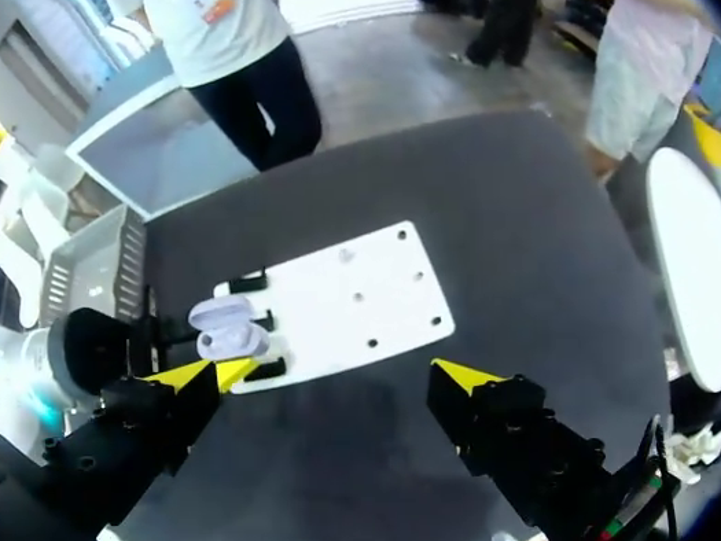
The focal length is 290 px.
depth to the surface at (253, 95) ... 28.4 in
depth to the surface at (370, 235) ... 15.3 in
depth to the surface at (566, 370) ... 11.6 in
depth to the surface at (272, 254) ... 15.9 in
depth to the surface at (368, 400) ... 12.7 in
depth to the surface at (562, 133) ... 16.4 in
